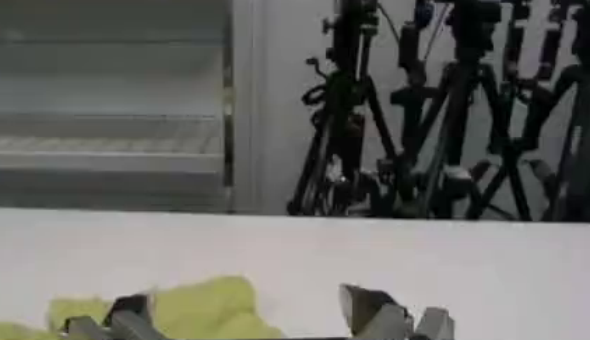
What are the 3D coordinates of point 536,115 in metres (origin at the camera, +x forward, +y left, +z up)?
(1.215, -0.585, 0.130)

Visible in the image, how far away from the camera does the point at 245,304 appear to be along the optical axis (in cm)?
34.6

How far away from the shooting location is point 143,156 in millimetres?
932

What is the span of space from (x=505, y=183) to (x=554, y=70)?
31.6cm

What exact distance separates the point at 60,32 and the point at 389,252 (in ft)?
3.760

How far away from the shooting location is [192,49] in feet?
4.047

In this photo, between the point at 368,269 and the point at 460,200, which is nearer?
the point at 368,269

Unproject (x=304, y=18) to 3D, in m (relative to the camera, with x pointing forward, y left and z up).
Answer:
(1.363, -0.021, 0.428)

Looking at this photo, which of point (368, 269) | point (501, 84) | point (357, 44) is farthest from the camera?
point (501, 84)

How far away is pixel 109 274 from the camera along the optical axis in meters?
0.383

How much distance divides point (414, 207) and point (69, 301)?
914 millimetres

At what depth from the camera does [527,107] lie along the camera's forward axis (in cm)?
130.5

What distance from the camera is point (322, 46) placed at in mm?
1378

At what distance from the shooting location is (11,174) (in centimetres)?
129.0

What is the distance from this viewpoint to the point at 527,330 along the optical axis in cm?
34.3

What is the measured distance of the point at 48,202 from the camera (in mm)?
1308

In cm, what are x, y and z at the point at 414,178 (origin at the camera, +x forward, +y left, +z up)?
(109.5, -26.8, -2.1)

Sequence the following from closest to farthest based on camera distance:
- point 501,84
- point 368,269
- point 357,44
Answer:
point 368,269 < point 357,44 < point 501,84

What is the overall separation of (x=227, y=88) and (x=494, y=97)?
2.127ft

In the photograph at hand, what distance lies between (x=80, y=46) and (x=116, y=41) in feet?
0.343

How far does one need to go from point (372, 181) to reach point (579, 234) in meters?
0.576

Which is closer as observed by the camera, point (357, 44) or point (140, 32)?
point (357, 44)
